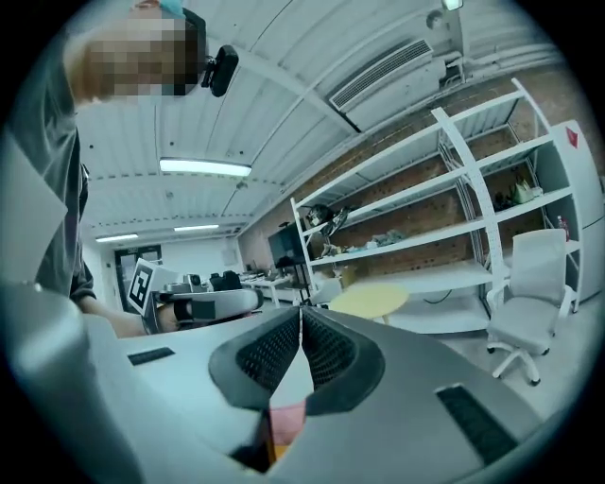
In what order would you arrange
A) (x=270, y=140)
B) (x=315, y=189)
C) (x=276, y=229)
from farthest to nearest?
(x=276, y=229)
(x=315, y=189)
(x=270, y=140)

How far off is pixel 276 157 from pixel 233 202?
1942 millimetres

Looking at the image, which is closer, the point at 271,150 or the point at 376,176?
the point at 376,176

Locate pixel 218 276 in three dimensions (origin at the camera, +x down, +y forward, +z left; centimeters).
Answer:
(137.8, 495.2, 321.2)

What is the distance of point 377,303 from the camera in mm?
842

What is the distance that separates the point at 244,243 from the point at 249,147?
4.189m

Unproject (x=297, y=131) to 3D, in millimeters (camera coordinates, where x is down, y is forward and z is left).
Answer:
(-1637, 1851, 81)

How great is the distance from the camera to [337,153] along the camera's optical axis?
2052 millimetres

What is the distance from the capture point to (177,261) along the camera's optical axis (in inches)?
171.28

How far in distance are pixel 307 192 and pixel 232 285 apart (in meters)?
2.761

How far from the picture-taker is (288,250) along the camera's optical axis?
264.5 cm

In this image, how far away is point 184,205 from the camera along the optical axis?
2.849 m

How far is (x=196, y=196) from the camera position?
2.688 metres

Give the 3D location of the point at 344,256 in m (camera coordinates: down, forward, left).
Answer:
(0.183, 1.584, -0.476)

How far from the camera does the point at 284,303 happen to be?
12.341 ft

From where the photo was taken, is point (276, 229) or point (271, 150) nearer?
point (271, 150)

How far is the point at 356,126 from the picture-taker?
155.6 cm

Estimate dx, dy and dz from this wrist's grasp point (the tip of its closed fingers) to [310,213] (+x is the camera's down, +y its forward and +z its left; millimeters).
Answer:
(-413, 1745, -110)

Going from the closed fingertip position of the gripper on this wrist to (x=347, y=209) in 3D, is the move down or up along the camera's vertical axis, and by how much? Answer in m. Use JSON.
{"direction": "up", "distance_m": 0.391}

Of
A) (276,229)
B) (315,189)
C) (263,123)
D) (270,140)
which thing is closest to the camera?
(263,123)

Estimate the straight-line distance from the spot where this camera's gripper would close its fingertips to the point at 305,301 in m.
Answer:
1.713

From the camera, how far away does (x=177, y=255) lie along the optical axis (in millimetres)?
4385

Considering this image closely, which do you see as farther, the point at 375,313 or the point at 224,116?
the point at 224,116

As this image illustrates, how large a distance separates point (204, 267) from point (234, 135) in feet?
16.618

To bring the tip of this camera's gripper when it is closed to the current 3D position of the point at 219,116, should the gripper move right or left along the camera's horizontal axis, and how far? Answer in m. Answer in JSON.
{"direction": "left", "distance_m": 0.973}

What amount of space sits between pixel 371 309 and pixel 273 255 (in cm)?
251.0

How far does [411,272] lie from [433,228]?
1.973 ft
